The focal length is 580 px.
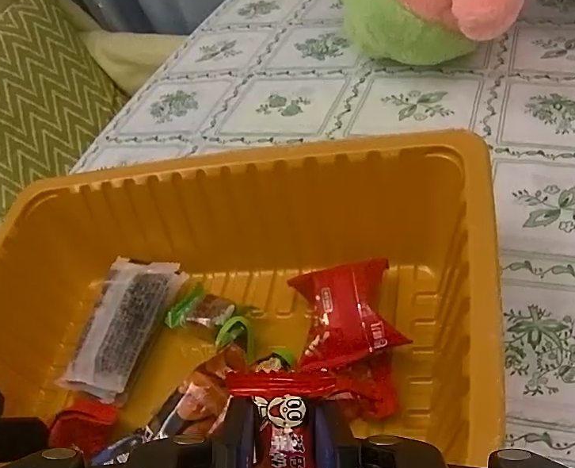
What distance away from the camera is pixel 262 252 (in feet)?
1.052

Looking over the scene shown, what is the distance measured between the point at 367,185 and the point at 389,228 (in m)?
0.025

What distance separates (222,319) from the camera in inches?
11.54

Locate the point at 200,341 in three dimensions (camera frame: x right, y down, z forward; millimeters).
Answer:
(-45, 56, 305)

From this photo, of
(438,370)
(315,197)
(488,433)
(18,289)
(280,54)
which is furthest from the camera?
(280,54)

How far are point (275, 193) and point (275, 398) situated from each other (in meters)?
0.177

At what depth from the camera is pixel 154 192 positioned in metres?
0.318

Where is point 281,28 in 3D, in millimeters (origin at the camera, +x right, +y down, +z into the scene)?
(-5, -193, 534)

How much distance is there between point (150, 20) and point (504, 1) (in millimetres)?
1084

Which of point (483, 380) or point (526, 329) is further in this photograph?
point (526, 329)

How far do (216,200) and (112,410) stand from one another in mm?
121

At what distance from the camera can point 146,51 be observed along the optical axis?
106.3cm

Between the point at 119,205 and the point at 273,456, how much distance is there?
23.6 cm

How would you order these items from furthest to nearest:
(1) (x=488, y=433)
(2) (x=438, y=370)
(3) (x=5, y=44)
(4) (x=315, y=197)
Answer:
(3) (x=5, y=44) > (4) (x=315, y=197) > (2) (x=438, y=370) > (1) (x=488, y=433)

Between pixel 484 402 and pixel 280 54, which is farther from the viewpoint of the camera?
pixel 280 54

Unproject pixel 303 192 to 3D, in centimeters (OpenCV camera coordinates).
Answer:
(0.8, -2.1, 29.4)

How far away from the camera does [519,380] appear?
0.241 m

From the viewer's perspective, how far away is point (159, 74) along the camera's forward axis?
53.4cm

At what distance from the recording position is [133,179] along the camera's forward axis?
31.8 cm

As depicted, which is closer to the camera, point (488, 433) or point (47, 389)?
point (488, 433)

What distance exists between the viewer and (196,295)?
31.0 centimetres

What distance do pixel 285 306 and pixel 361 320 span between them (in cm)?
6.3

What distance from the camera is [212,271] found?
336 mm
